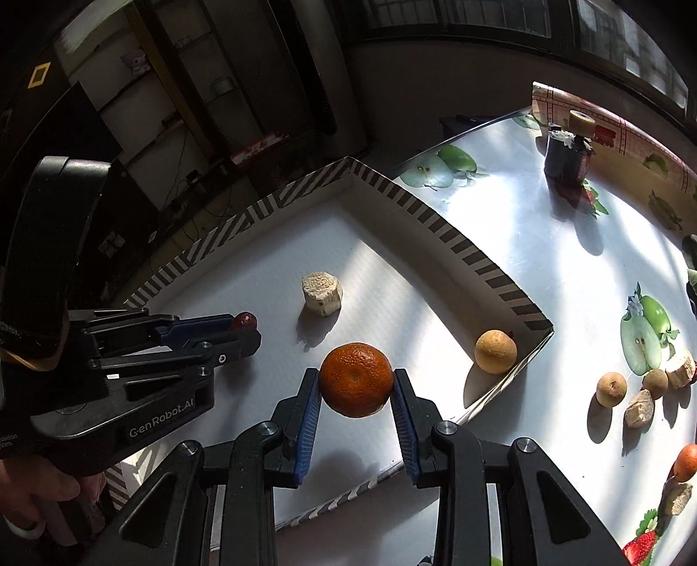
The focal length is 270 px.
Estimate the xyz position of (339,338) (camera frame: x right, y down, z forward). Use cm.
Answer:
(-0.8, 2.0, 18.0)

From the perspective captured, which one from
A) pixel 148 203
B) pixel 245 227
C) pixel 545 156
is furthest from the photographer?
pixel 148 203

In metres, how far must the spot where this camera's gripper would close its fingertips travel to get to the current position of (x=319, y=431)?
0.049

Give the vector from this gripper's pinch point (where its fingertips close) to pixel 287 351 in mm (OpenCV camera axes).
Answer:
(-46, -7, 54)

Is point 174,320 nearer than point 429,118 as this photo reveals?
Yes

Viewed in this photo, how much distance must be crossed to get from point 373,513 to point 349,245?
197 millimetres

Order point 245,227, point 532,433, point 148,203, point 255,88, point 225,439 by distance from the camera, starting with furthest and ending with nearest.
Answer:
1. point 148,203
2. point 255,88
3. point 245,227
4. point 225,439
5. point 532,433

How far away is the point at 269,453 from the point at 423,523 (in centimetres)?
11.5

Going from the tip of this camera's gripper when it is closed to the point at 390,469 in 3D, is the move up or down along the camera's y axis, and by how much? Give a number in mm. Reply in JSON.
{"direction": "down", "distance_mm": 41}

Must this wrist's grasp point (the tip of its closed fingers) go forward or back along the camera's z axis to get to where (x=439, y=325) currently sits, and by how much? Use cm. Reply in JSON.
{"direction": "forward", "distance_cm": 4.2}

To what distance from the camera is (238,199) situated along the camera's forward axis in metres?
1.396

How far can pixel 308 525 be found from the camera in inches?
4.99

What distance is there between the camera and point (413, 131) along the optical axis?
4.751 feet

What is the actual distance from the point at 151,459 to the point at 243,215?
23.1cm

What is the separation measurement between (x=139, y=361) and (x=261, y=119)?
1859mm

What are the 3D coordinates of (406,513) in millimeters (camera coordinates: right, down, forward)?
(32, 119, 121)

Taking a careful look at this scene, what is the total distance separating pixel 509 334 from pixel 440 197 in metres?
0.153

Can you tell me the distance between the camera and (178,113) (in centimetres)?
107.7

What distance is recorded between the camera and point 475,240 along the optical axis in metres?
0.204

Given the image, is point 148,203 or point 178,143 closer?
point 178,143

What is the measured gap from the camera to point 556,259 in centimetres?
17.6

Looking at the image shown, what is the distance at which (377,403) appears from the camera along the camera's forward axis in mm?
108

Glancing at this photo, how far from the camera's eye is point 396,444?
0.141 meters

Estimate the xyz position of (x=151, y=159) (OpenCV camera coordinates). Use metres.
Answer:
(-1.290, -0.972, 1.177)

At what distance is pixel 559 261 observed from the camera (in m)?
0.174

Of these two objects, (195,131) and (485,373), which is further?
(195,131)

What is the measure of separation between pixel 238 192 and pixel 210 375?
1572 mm
